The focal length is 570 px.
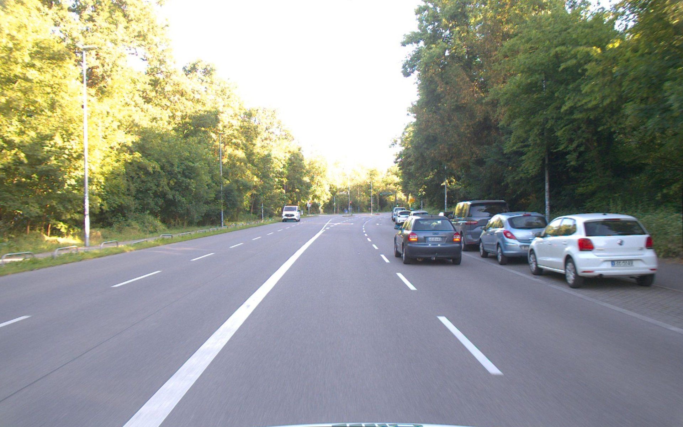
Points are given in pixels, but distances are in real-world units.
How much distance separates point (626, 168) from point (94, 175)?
80.2 feet

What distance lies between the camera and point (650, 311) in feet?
29.7

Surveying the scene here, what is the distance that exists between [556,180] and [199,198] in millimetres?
30970

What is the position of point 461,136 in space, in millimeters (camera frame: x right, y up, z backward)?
(6801, 4154, -34192)

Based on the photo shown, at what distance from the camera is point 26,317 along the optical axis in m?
8.16

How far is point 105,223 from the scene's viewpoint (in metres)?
36.9

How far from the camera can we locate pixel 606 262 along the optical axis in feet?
37.2

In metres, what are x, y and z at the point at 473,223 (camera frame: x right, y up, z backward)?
(4.83, -0.49, -21.96)

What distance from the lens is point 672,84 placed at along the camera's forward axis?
1202 cm

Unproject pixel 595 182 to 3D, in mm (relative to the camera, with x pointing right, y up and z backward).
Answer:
(9814, 1039, -22674)

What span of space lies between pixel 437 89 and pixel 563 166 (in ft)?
51.0

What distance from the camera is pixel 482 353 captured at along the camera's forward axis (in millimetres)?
6416

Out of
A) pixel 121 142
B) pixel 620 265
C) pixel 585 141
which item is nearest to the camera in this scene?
pixel 620 265

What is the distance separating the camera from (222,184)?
54898 mm

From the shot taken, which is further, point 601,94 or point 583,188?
point 583,188

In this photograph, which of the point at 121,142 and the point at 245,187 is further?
the point at 245,187

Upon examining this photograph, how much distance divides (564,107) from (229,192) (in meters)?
39.3

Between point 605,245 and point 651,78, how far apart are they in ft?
20.0

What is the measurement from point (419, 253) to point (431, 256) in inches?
13.2

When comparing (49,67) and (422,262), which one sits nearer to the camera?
(422,262)

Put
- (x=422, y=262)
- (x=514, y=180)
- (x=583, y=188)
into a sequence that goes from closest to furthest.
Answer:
(x=422, y=262) → (x=583, y=188) → (x=514, y=180)

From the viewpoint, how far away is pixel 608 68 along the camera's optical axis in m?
18.2

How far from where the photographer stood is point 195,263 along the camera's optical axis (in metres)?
16.6
